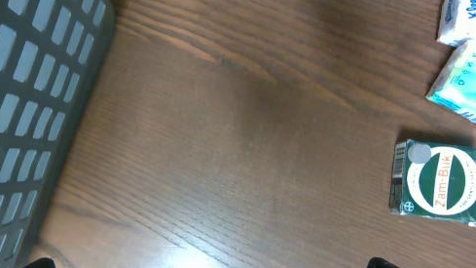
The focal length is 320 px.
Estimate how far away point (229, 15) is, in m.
0.312
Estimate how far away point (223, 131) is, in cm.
30.6
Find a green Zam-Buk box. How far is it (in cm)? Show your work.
Pixel: (439, 170)
Opposite edges: (434, 218), (443, 144)
Span in the image = √((443 - 434)² + (218 - 144)²) = 75 px
Real span ≈ 6.1 cm
Distance = focal length · real span / span in the image = 320 · 6.1 / 75 = 26.0 cm
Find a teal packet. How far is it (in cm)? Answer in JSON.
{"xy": [473, 88], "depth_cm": 25.3}
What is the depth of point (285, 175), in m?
0.296
